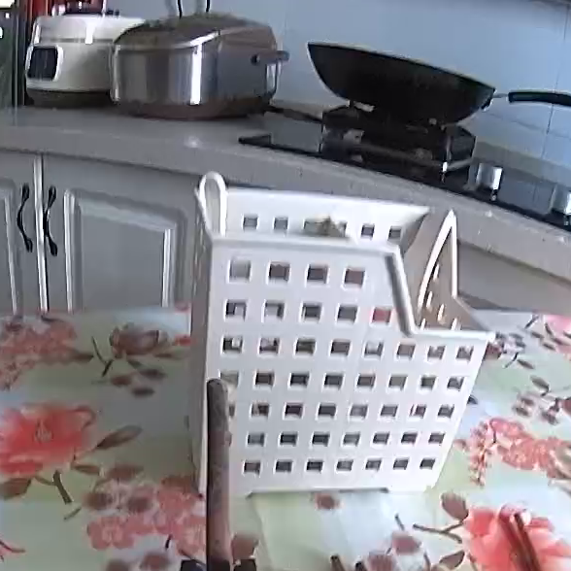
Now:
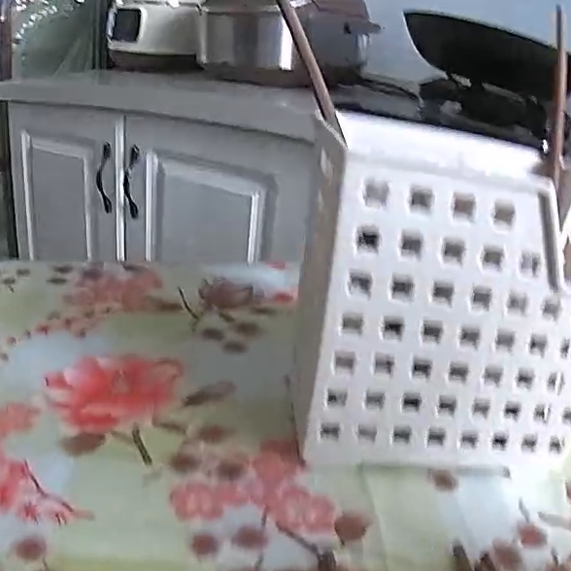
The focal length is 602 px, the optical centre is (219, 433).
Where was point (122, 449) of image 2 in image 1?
[46, 491]
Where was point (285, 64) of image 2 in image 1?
[195, 99]
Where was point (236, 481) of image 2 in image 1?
[143, 513]
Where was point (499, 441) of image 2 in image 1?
[373, 465]
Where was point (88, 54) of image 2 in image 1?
[8, 89]
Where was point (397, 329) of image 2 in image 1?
[268, 380]
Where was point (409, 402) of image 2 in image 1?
[286, 439]
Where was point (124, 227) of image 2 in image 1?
[45, 265]
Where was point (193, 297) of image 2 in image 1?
[104, 345]
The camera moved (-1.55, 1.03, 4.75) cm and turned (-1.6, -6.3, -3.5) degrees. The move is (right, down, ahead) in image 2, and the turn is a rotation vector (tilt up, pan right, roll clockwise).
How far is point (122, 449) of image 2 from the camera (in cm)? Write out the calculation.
In image 1: (46, 491)
Lens distortion: too large to triangulate
Estimated depth ≈ 28.3 cm
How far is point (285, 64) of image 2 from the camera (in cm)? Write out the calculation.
In image 1: (195, 99)
Lens distortion: too large to triangulate
Estimated depth ≈ 90.9 cm
